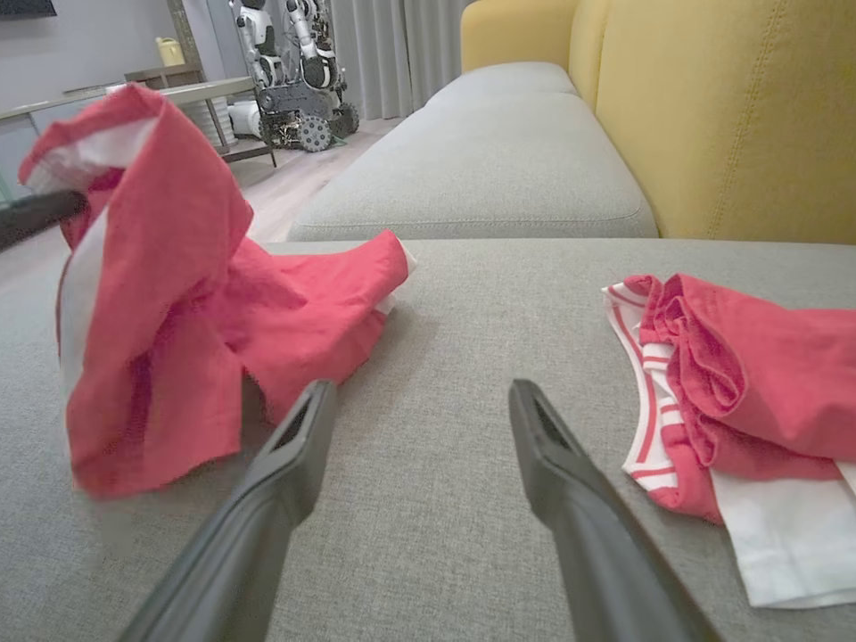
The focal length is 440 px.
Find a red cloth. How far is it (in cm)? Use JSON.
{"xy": [810, 386], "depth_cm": 18.3}
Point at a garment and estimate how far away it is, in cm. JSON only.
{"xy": [188, 310], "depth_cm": 22.4}
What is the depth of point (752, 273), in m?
0.343
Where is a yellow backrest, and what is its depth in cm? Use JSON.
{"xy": [791, 110], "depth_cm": 42.4}
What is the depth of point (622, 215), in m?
0.595
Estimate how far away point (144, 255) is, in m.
0.191
